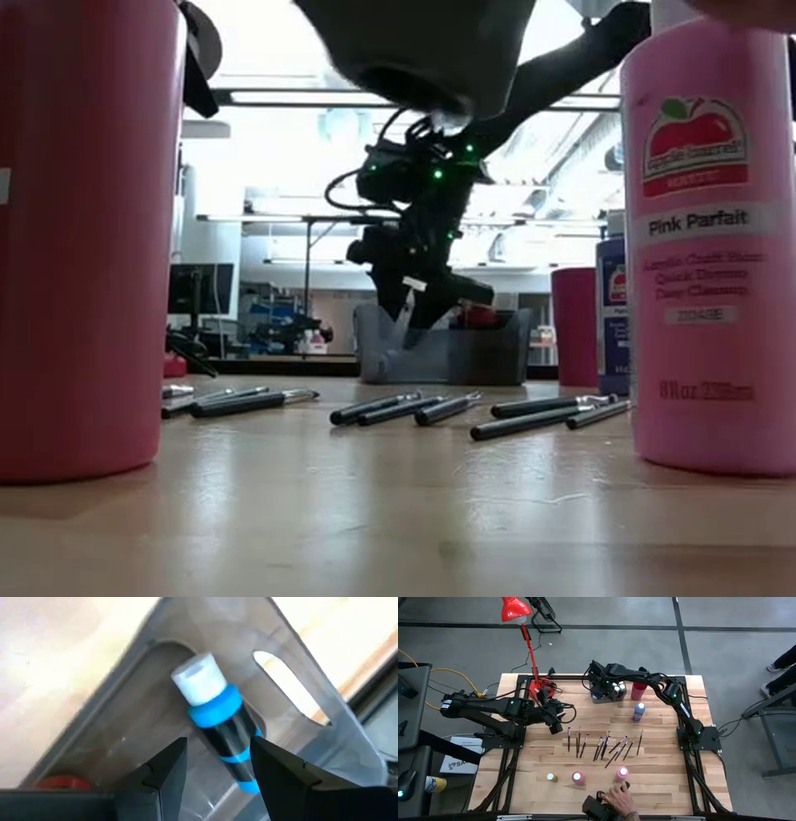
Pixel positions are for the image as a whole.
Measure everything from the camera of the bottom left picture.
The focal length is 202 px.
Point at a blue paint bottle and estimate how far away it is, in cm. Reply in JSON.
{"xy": [214, 712], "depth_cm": 11.5}
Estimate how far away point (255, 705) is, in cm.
16.5
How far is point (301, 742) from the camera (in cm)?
19.4
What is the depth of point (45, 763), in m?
0.122
